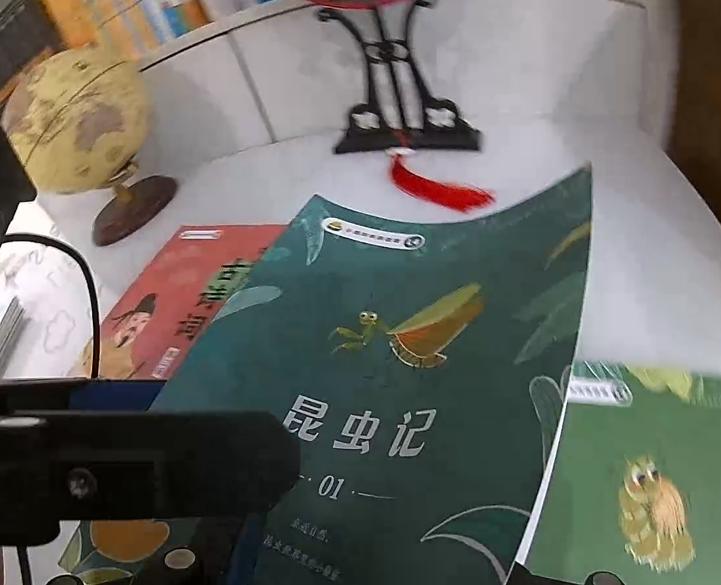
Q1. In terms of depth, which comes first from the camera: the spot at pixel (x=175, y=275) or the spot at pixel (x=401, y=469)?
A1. The spot at pixel (x=401, y=469)

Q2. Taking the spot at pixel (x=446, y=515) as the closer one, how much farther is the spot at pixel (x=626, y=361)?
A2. About 11.0 cm

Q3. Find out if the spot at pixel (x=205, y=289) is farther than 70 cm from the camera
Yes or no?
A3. No

